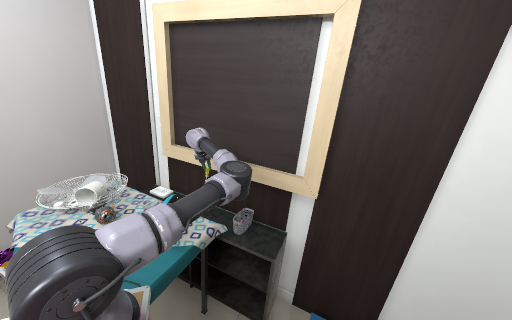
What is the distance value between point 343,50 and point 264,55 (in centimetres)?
40.2

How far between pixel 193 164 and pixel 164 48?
0.806 meters

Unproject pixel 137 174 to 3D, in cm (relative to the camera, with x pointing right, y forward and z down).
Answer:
(-111.6, 185.4, 13.7)

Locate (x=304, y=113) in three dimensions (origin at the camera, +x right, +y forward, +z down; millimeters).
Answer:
(264, 1070, -253)

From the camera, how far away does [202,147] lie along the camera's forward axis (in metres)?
0.860

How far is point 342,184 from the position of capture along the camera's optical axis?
42.89 inches

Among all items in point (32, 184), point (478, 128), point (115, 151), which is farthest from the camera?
point (115, 151)

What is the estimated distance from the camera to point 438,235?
38.65 inches

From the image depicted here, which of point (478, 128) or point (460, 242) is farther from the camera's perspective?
point (460, 242)

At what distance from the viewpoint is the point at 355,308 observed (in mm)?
1271

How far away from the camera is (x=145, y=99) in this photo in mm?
1541

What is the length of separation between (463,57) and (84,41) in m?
2.345

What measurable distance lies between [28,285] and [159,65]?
1.398 m

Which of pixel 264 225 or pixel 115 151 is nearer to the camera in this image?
pixel 264 225

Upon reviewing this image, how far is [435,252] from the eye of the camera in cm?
100.8

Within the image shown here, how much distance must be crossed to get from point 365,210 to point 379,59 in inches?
29.60

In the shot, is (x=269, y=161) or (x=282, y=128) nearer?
(x=282, y=128)

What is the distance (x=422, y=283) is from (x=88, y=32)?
111.50 inches

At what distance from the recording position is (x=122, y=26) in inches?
56.47

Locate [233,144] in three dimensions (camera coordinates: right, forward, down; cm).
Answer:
(-15.0, 131.5, -10.4)

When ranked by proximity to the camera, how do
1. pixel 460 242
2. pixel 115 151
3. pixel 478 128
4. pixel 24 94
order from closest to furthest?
pixel 478 128, pixel 460 242, pixel 24 94, pixel 115 151

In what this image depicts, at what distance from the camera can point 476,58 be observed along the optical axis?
2.462 feet

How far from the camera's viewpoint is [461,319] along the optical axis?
3.426 ft
